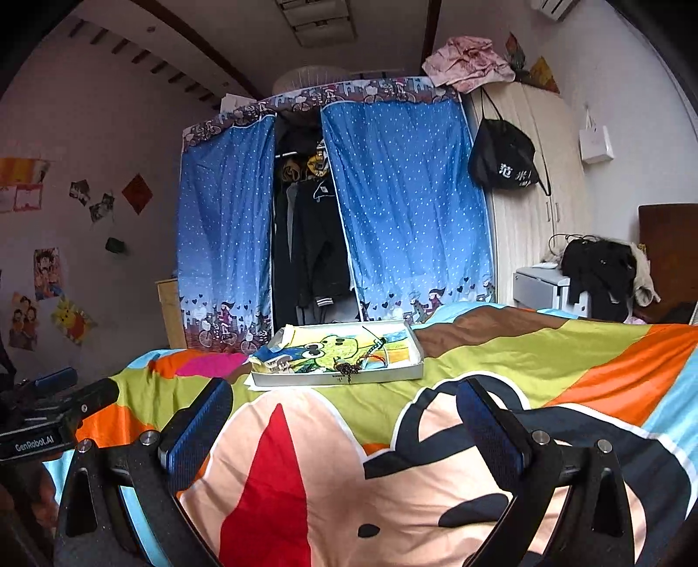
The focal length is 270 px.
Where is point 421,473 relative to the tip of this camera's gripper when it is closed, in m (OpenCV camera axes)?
(0.112, 0.214, 0.198)

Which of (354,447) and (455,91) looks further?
(455,91)

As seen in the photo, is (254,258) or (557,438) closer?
(557,438)

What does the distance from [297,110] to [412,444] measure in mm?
1426

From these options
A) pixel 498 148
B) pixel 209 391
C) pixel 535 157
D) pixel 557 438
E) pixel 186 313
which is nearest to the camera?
pixel 209 391

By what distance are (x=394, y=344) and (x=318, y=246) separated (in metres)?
0.728

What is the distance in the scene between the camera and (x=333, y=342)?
2.290 ft

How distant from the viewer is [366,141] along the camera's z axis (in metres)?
1.082

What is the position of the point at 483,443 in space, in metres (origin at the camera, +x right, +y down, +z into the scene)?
(0.050, 0.051, 0.078)

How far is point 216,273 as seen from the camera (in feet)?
4.303

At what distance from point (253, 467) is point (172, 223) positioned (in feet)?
9.584

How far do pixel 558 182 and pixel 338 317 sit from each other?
1458 millimetres

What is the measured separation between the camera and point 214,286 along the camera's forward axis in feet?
4.361

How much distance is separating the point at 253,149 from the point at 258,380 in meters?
1.144

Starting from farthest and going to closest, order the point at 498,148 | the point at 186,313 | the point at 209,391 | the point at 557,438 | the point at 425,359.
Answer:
the point at 186,313, the point at 498,148, the point at 425,359, the point at 557,438, the point at 209,391

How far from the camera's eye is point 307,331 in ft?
2.423

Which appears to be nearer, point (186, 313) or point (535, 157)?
point (535, 157)

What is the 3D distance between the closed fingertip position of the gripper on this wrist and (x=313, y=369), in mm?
447

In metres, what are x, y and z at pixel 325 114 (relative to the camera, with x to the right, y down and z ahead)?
(-0.094, -0.910, 1.058)

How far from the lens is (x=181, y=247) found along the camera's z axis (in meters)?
1.294

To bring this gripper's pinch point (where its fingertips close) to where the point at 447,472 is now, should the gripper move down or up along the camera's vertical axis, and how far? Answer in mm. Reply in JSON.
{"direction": "down", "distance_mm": 211}

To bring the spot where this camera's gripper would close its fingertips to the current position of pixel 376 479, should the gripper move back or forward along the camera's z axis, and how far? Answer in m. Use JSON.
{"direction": "forward", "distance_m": 0.215}

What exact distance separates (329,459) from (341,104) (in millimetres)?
1374

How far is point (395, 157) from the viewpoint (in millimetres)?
1087

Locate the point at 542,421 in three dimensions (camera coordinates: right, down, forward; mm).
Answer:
(322, 191, 318)

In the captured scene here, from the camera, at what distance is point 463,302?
2.533 feet

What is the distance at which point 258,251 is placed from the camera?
1.215 meters
